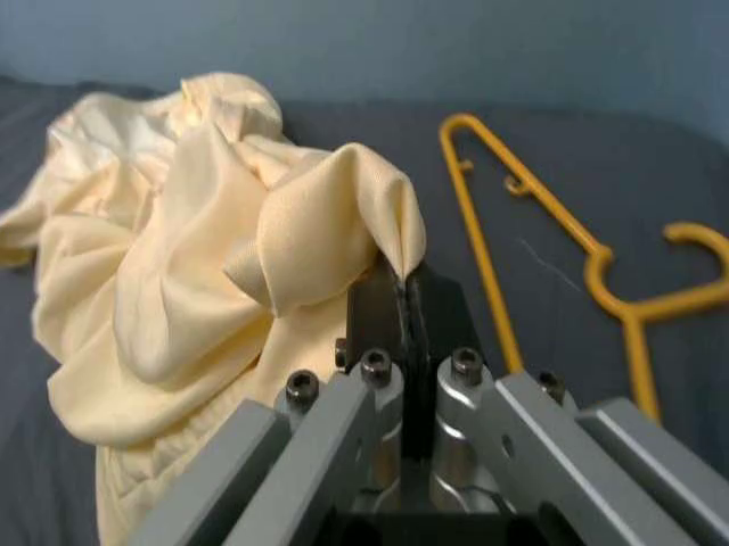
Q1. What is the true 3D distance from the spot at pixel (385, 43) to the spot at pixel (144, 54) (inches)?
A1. about 20.8 in

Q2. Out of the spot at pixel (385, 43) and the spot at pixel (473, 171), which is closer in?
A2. the spot at pixel (473, 171)

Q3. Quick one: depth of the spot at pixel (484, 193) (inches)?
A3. about 16.1 in

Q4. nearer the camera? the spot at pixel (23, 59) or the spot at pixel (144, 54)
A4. the spot at pixel (144, 54)

